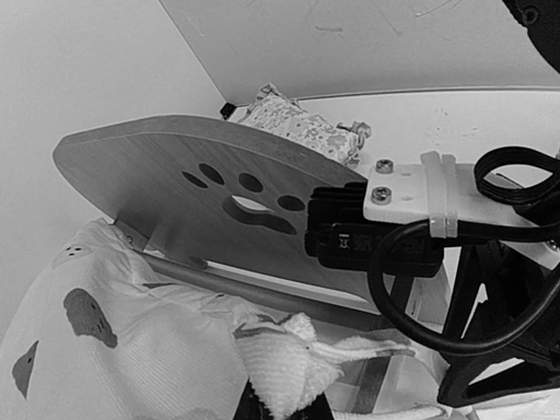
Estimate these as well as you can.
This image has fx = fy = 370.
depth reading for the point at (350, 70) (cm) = 57.8
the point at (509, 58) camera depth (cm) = 41.9
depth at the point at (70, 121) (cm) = 51.8
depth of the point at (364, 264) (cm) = 13.2
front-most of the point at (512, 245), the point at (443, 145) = point at (512, 245)
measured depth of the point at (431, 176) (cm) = 12.5
